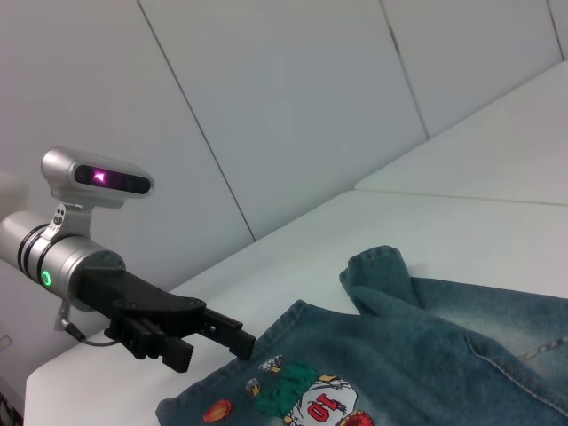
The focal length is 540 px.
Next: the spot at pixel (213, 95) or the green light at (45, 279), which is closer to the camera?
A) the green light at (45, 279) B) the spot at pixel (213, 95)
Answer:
A
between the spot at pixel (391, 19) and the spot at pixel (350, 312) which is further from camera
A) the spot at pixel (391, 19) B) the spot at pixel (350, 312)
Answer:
A
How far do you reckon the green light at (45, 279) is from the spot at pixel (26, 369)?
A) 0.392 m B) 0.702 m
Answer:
A
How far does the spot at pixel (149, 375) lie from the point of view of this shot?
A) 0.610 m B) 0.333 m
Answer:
A
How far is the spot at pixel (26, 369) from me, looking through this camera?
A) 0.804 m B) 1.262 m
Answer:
A
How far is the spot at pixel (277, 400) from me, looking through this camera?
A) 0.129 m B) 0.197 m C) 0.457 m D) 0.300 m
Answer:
C
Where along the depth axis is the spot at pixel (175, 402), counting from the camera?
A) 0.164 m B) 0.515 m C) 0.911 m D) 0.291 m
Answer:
B
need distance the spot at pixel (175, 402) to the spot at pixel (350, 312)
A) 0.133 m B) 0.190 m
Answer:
B
